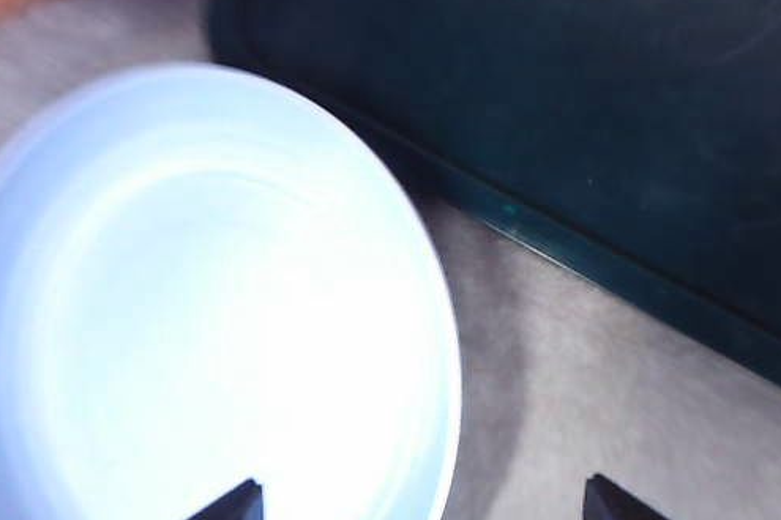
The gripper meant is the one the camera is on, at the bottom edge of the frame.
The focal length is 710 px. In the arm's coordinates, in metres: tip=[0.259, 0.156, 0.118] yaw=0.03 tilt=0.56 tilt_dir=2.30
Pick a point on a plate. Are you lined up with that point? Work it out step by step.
Plate: pixel (191, 298)
Where the gripper would land: (542, 444)
Error right in the image ≈ -0.125 m
Error up in the image ≈ 0.046 m
Image right, in the arm's axes = (cos(yaw), sin(yaw)) = (cos(0.03), sin(0.03)) = (1.000, 0.030)
Image up, in the arm's axes = (-sin(yaw), cos(yaw)) = (-0.030, 1.000)
Move = error right × image right + error up × image up = -0.125 × (1.000, 0.030) + 0.046 × (-0.030, 1.000) = (-0.126, 0.042) m
New position = tip + move = (0.259, 0.156) + (-0.126, 0.042) = (0.133, 0.198) m
Distance to move = √((-0.126)² + 0.042²) = 0.133 m
Lined up (within 0.02 m)? 0.133 ≥ 0.02, so no
